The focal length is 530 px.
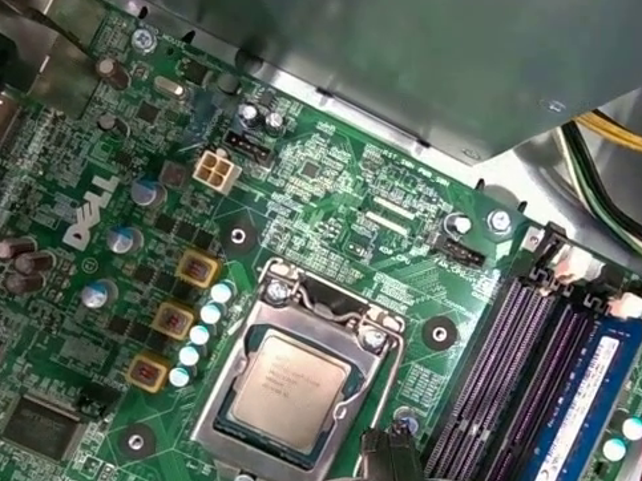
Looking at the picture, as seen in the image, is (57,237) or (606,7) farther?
(57,237)

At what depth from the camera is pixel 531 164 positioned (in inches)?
7.34

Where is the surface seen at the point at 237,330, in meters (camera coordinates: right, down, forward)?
(-0.027, 0.029, 0.172)

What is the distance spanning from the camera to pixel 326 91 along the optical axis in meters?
0.18

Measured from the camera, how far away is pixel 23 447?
0.17 metres

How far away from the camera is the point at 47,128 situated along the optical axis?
0.578ft

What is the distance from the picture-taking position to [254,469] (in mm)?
171

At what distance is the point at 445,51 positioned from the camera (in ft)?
0.37

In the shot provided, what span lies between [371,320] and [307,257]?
0.03m

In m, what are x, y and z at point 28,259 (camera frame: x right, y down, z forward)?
(-0.088, 0.006, 0.163)

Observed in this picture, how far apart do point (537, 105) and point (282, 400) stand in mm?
116

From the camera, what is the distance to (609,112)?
0.19 metres

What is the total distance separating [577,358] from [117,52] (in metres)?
0.18

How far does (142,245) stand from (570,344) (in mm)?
145

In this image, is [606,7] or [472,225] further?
[472,225]

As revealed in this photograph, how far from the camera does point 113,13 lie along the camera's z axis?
0.18 meters

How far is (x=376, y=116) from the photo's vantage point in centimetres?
18.4

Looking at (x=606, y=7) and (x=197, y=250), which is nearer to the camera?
(x=606, y=7)

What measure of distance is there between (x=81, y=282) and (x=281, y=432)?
0.08m

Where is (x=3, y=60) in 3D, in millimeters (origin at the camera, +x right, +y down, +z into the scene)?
(-70, -40, 121)

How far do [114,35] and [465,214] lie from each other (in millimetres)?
130
